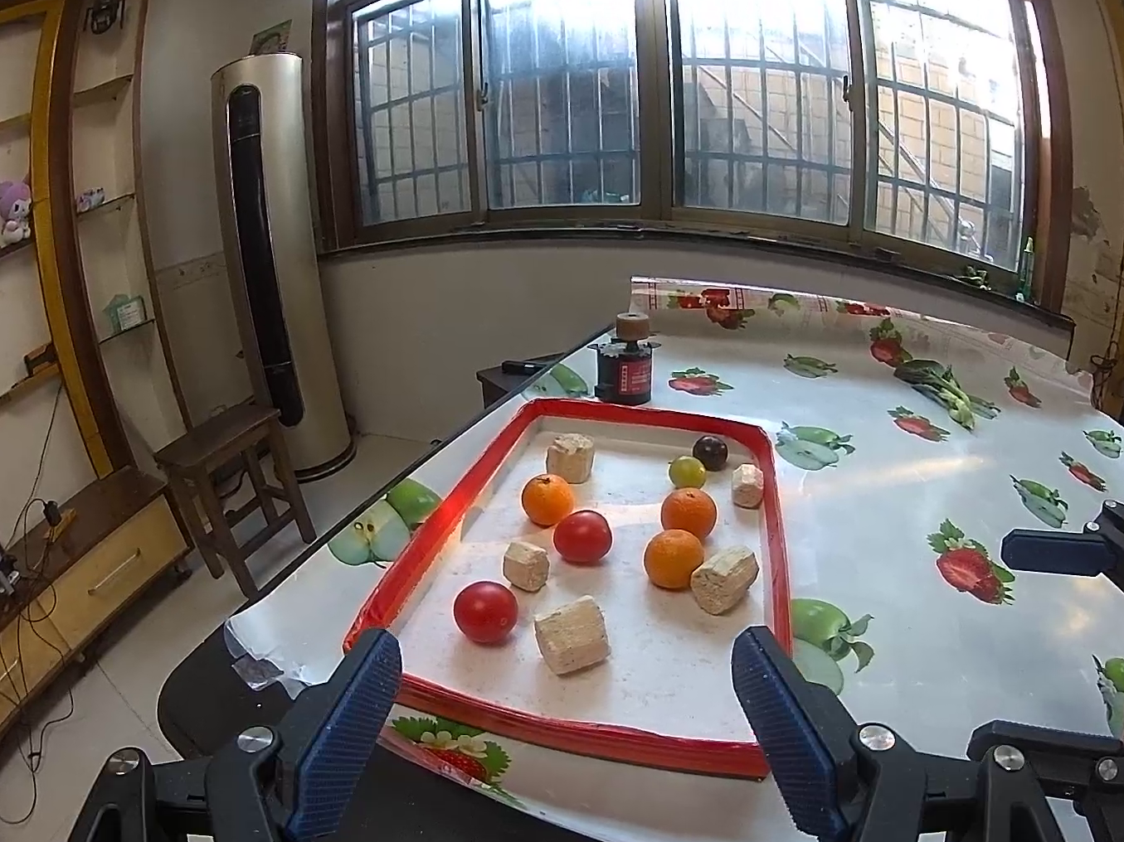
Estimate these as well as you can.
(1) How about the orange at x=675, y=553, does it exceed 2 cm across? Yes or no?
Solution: Yes
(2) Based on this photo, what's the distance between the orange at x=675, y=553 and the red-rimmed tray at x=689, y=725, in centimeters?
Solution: 9.7
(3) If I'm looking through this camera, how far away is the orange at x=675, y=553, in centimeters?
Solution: 27.5
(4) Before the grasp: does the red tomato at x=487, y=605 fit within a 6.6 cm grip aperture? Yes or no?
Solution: Yes
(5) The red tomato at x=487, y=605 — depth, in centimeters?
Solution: 24.4
